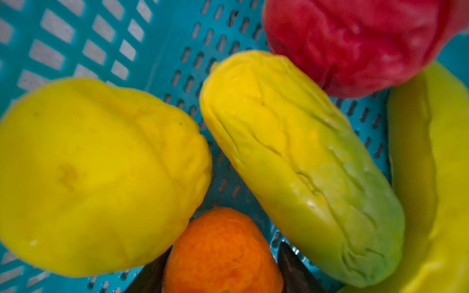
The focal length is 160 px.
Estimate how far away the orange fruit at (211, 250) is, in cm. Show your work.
Physical size: about 4.4 cm
Edge pixels: (171, 250), (269, 250)
Apparent size = 269 - 171 = 98 px
Depth = focal length * physical size / apparent size = 160 * 4.4 / 98 = 7.2 cm
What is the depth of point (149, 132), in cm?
5.5
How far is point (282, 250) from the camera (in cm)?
8.2
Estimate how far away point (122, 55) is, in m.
0.09
